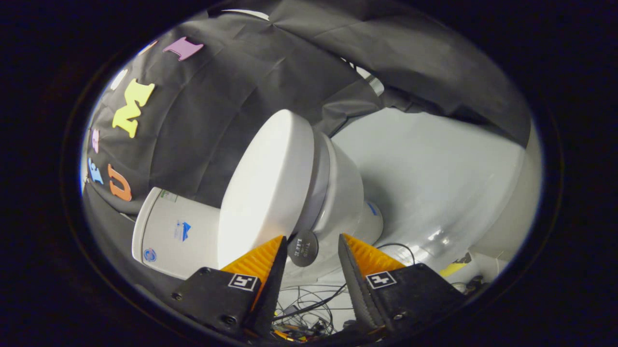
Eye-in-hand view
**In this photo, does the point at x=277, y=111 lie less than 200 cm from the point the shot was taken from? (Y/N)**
Y.

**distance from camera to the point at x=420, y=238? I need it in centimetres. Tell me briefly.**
Around 37.2 cm.

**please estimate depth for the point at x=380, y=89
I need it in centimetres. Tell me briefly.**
Looks like 83.2 cm.

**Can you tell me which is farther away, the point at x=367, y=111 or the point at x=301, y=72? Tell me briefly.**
The point at x=367, y=111 is further.

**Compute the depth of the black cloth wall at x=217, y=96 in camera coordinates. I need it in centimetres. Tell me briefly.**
63.3 cm from the camera.

